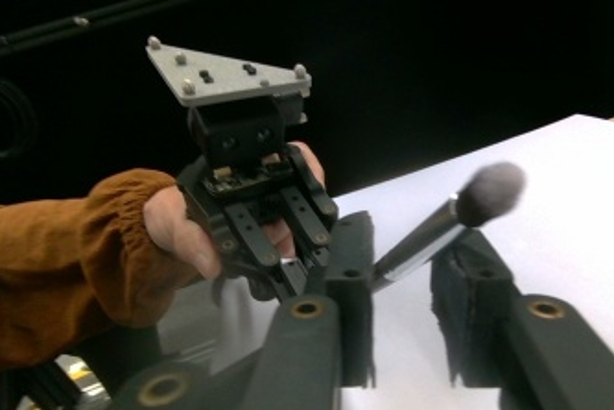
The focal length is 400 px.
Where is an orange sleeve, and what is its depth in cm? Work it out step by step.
Position in the image: (78, 276)
Opposite edges: (56, 200), (89, 334)
Span in pixels = √((89 - 56)² + (334 - 200)²) = 138 px
Real span ≈ 11.1 cm
Depth = focal length · real span / span in pixels = 400 · 11.1 / 138 = 32.2 cm
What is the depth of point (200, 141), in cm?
20.7
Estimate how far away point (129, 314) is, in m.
0.309
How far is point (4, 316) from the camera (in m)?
0.305
